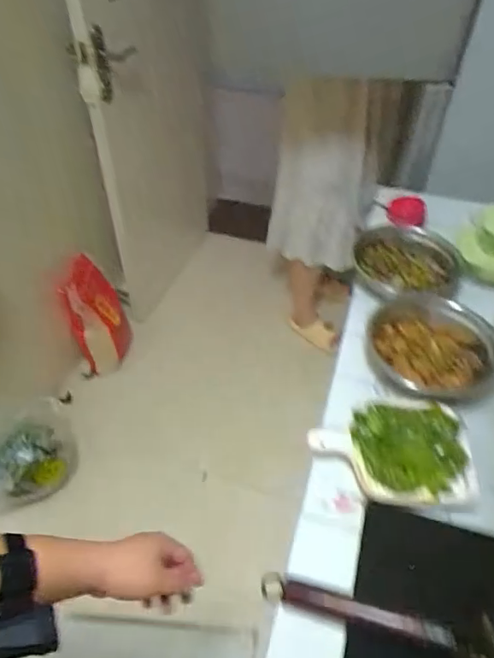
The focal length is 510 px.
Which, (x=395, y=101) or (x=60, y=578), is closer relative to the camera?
(x=60, y=578)

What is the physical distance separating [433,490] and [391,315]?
29.5 cm

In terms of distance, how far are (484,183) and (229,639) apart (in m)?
1.536

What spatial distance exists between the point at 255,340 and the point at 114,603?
1097mm

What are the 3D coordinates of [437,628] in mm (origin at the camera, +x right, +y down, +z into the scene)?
(192, 302, 511)

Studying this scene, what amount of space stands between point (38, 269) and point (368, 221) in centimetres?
75.5

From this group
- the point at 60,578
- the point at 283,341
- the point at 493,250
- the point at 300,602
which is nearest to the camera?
the point at 60,578

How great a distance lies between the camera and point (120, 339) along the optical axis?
5.548 feet

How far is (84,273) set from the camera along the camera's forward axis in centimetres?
156.3

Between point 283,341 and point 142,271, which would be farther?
point 142,271

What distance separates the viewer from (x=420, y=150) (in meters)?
1.342

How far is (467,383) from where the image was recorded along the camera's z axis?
76.0 centimetres

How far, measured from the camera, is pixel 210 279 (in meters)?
2.238

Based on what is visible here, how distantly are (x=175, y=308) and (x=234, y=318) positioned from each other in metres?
0.271

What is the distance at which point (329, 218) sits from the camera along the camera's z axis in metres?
1.557

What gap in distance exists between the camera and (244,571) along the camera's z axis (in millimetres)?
1404

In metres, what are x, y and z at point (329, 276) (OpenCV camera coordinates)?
(0.320, -0.204, 1.968)

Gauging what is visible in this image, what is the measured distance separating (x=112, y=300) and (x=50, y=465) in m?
0.550

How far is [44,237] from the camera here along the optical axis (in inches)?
43.68

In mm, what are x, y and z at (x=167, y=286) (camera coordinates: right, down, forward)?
(-358, -190, 2271)

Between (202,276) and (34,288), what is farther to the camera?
(202,276)

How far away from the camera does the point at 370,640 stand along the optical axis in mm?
524

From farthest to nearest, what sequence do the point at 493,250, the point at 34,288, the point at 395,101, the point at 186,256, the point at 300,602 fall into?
the point at 186,256
the point at 395,101
the point at 34,288
the point at 493,250
the point at 300,602
